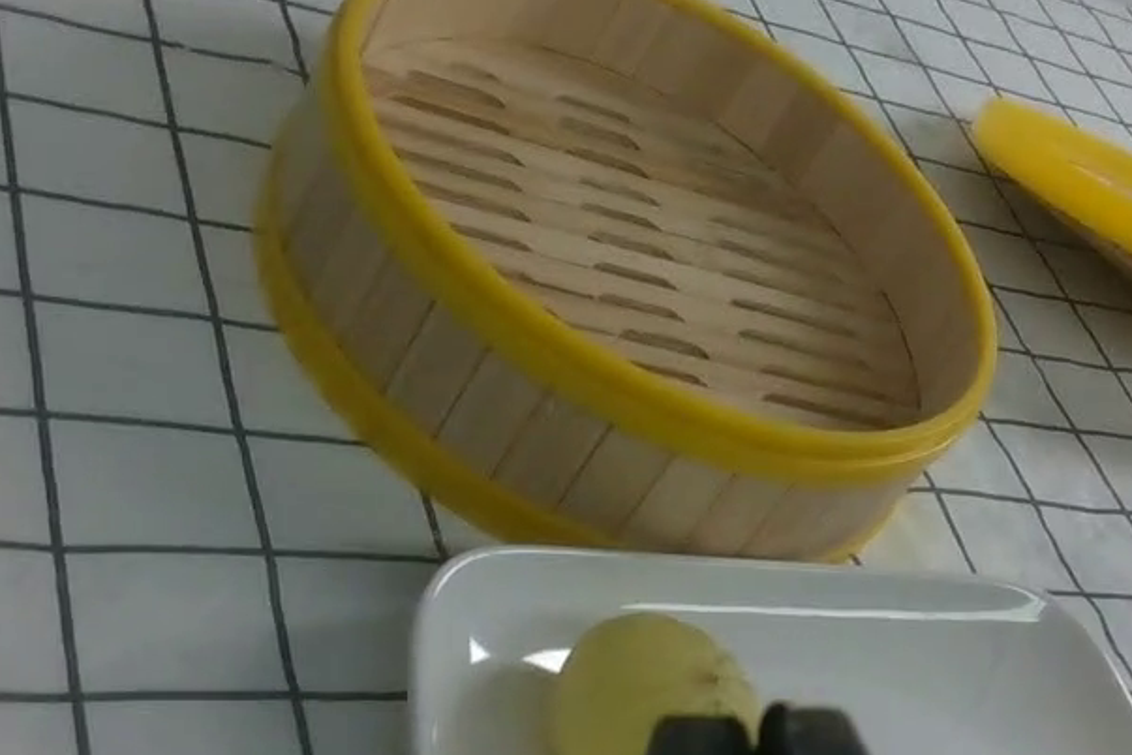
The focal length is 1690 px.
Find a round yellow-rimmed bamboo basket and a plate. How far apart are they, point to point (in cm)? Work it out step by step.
Round yellow-rimmed bamboo basket: pixel (624, 280), depth ≈ 52.2 cm
Plate: pixel (973, 684), depth ≈ 50.2 cm
Gap across the image ≈ 16.0 cm
Depth gap = 52.2 − 50.2 = 2.0 cm
Distance = √(gap across the image² + depth gap²) = √(16.0² + 2.0²) = 16.1 cm
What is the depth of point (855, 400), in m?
0.532
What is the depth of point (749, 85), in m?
0.593
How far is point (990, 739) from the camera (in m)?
0.492
